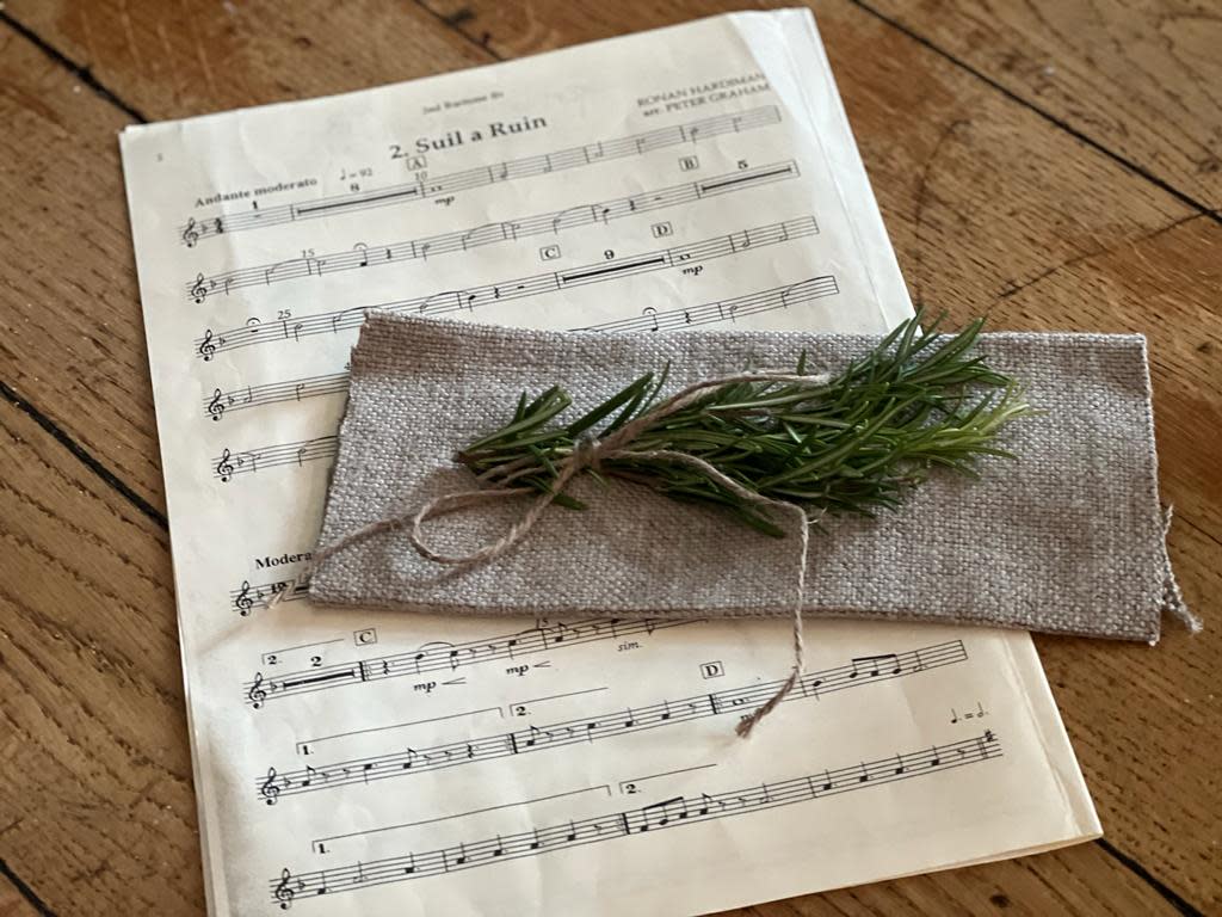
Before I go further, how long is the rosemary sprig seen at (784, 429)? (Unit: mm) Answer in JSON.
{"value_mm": 147}

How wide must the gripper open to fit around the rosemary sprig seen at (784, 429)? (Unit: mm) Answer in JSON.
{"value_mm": 45}

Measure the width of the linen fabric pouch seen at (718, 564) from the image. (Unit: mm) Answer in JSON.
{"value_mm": 74}

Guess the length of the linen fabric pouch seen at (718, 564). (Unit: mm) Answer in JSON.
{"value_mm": 216}

